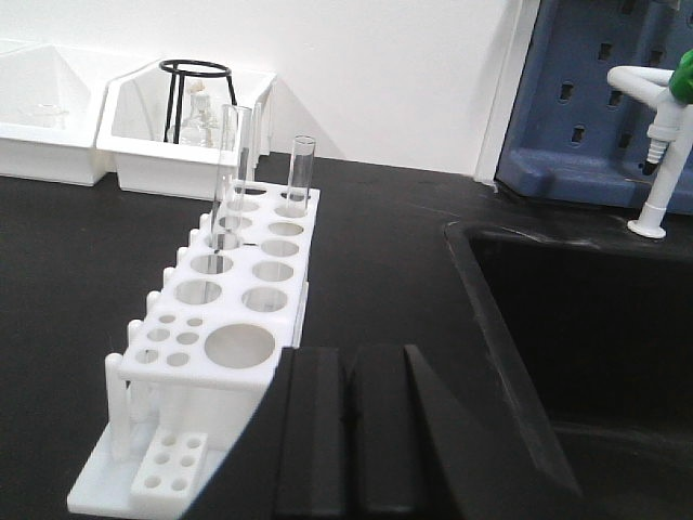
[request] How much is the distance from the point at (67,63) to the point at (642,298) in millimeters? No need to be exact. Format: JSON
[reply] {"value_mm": 812}
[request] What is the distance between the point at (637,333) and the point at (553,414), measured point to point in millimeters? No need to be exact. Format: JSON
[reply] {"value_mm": 156}
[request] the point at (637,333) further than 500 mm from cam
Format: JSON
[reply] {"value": true}
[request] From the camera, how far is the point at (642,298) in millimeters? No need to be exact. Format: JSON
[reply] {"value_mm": 666}
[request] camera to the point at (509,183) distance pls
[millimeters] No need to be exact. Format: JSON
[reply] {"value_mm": 753}
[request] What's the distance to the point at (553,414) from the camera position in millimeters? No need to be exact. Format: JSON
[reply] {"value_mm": 741}
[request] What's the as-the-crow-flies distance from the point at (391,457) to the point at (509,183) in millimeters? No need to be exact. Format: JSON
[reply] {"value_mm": 717}
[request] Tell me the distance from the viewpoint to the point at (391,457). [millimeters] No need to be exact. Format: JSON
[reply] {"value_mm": 82}
